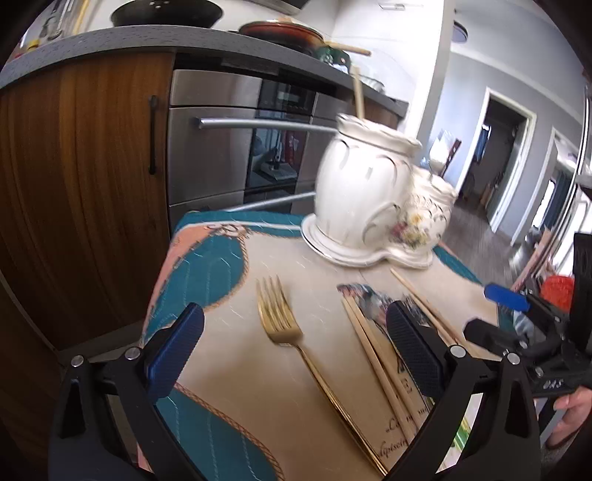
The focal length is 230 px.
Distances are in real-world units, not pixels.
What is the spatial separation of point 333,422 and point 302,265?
0.519ft

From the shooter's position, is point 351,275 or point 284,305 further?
point 351,275

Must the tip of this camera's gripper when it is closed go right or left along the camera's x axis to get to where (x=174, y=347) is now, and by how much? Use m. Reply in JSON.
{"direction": "left", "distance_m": 0.046}

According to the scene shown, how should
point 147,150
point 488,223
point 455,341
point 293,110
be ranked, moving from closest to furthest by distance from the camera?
1. point 455,341
2. point 147,150
3. point 293,110
4. point 488,223

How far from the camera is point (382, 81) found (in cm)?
91.5

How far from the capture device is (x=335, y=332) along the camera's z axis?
0.587 feet

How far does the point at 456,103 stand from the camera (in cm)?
228.4

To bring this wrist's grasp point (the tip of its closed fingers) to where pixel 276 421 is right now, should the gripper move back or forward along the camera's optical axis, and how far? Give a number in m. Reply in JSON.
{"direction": "back", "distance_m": 0.022}

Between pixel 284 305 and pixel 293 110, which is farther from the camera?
pixel 293 110

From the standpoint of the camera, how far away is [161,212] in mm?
431

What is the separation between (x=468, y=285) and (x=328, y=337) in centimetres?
25.7

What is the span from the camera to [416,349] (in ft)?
0.25

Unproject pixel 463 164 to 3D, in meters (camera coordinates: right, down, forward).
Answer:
(2.605, -1.195, 2.607)

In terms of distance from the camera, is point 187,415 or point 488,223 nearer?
point 187,415

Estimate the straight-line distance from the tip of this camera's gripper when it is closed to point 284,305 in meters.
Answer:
0.06

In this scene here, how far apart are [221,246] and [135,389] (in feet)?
0.63

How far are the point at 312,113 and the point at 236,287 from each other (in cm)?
56.5

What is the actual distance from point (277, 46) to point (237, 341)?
53.1cm

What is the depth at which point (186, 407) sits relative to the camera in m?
0.10

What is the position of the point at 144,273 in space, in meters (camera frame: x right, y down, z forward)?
(-0.365, 0.076, 0.472)

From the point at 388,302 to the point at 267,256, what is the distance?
0.14 meters

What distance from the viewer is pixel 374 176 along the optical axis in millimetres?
178

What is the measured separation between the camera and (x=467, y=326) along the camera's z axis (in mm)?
118

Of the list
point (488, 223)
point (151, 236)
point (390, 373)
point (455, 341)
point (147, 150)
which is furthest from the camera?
point (488, 223)

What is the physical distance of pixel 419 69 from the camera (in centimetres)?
74.6

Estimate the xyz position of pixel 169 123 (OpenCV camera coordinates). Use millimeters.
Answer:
(-234, -225, 341)

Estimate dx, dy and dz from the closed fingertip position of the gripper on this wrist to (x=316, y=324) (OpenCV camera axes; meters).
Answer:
(0.020, 0.034, 0.052)
